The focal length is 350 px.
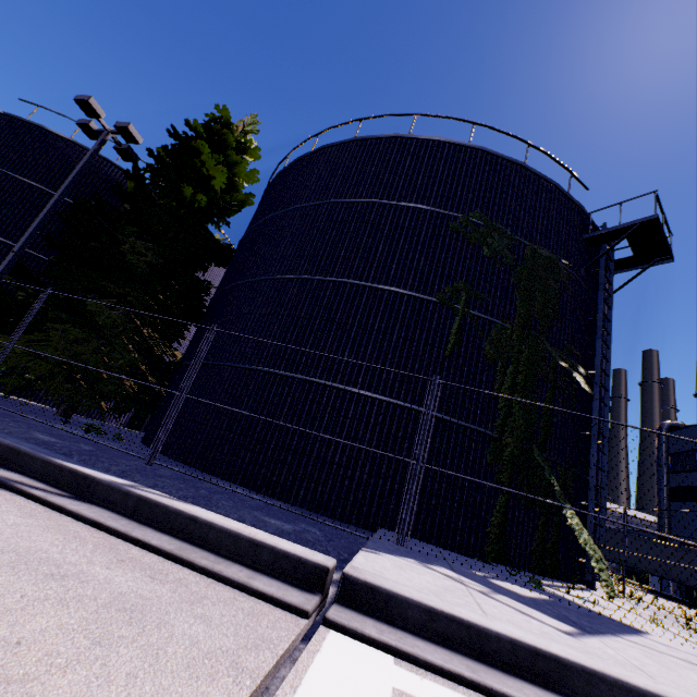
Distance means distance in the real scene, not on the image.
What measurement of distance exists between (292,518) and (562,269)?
36.1 ft

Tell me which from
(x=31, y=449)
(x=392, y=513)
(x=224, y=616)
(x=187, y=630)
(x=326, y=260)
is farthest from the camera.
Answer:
(x=326, y=260)

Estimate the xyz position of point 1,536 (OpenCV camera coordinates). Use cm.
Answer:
(-225, 122, 226)

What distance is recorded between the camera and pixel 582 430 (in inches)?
412

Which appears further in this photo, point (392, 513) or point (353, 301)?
point (353, 301)

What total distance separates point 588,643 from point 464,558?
401cm

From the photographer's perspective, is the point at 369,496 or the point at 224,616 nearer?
the point at 224,616

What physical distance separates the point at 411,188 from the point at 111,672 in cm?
1208

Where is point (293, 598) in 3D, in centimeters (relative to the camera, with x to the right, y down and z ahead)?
(-41, 185, 258)

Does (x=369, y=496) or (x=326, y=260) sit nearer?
(x=369, y=496)

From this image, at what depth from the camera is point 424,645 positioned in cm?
249

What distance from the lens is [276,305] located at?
10602 mm

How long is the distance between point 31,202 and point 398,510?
20786 mm

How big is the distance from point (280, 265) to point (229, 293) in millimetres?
2479

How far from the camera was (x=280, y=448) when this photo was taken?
851 cm

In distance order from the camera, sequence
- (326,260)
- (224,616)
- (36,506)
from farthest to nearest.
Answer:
1. (326,260)
2. (36,506)
3. (224,616)

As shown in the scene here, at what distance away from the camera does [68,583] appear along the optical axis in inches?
76.9

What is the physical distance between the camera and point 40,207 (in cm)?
1634

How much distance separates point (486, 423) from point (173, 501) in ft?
24.6

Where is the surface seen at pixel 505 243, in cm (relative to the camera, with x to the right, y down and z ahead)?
(479, -320, 1061)

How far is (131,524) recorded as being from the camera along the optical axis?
122 inches

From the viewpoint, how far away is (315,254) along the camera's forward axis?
10930mm

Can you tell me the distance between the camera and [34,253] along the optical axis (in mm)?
15883
